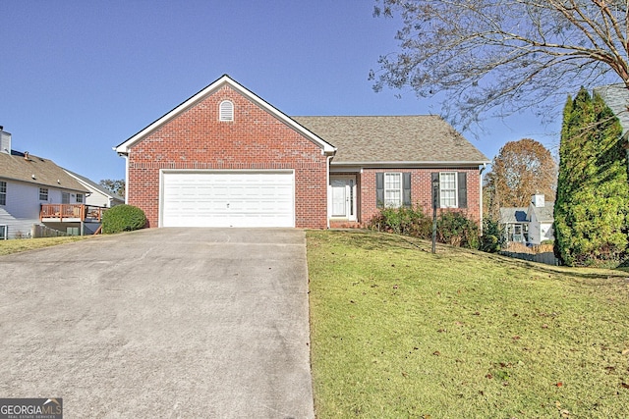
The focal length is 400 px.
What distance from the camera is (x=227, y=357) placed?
4.57 metres

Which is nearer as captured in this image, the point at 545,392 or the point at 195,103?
the point at 545,392

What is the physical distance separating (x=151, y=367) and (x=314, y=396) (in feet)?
6.06

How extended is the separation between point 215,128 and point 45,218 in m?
19.0

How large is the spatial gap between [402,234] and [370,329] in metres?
11.2

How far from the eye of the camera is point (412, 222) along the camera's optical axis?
16.2m

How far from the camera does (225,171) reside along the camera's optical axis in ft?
49.6

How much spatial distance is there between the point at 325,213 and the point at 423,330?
32.7 ft

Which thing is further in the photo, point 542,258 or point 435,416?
point 542,258

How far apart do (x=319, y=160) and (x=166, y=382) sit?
38.9ft

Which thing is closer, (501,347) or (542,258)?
(501,347)

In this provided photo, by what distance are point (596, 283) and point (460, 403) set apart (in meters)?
6.42

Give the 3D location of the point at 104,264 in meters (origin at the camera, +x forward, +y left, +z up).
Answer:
(8.55, 4.52, -1.19)

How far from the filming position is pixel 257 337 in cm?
512

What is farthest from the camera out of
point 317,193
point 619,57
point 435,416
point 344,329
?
point 317,193

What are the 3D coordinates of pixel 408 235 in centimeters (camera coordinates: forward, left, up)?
(1598, -378, -103)

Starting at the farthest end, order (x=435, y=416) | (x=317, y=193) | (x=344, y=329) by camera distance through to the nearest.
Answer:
1. (x=317, y=193)
2. (x=344, y=329)
3. (x=435, y=416)

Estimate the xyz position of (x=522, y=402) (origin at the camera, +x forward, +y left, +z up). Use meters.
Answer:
(3.79, -1.99, -1.85)

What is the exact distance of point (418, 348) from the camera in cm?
480

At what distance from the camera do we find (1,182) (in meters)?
24.7

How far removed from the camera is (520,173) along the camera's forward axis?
140 ft

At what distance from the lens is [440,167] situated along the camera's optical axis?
700 inches

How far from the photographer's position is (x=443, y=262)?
30.2 ft
